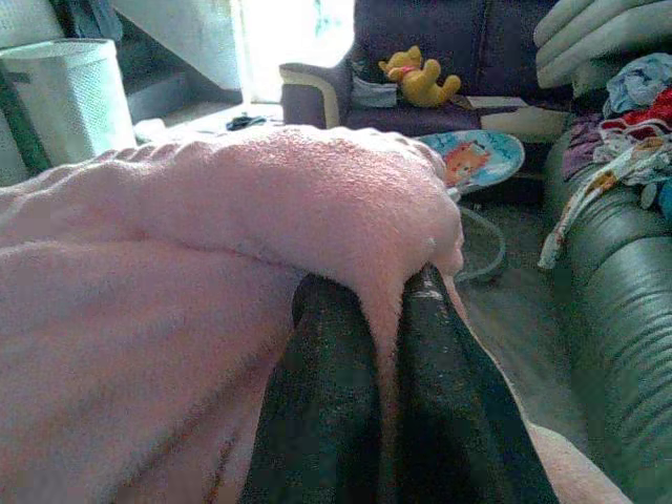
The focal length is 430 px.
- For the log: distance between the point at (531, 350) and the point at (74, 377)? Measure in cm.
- 111 cm
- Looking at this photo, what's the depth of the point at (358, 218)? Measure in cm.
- 7 cm
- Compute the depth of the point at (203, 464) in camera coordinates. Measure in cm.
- 8 cm
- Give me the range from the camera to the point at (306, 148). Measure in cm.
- 9 cm
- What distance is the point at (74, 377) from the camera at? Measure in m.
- 0.09 m
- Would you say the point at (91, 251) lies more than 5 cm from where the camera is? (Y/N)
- Y
